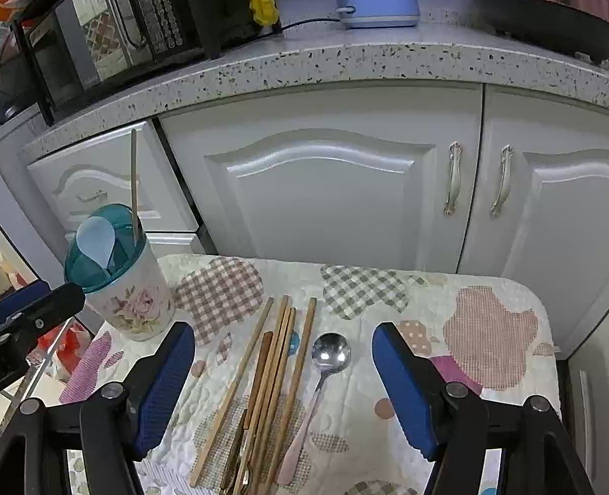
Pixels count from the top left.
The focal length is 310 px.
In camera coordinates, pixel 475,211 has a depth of 15.4 inches.
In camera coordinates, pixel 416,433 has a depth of 2.7 inches.
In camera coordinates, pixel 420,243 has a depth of 18.0 inches.
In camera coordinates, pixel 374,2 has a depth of 15.4 inches.
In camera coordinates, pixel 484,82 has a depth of 10.0 inches.
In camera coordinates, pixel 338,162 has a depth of 15.5 inches.
